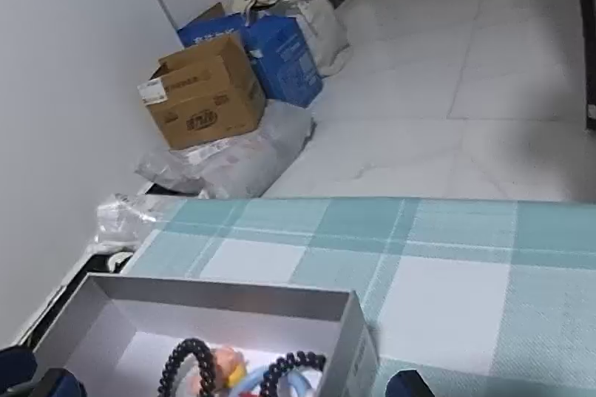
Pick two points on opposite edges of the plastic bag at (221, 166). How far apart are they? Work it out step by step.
Actual size: about 42.5 cm
Edge pixels: (170, 189), (312, 127)
Size in the image = sqrt((312 - 170)^2 + (189 - 127)^2) = 155 px
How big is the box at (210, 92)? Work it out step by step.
Actual size: about 29.1 cm
Edge pixels: (153, 118), (254, 73)
Size in the image = sqrt((254 - 153)^2 + (118 - 73)^2) = 111 px
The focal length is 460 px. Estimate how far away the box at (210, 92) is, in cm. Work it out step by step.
Depth = focal length * actual size / size in the image = 460 * 29.1 / 111 = 120.6 cm
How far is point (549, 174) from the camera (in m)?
0.78
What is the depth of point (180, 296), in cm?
26.1
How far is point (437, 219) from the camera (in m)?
0.28
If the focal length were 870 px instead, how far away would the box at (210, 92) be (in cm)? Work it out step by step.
Depth = focal length * actual size / size in the image = 870 * 29.1 / 111 = 228.1 cm
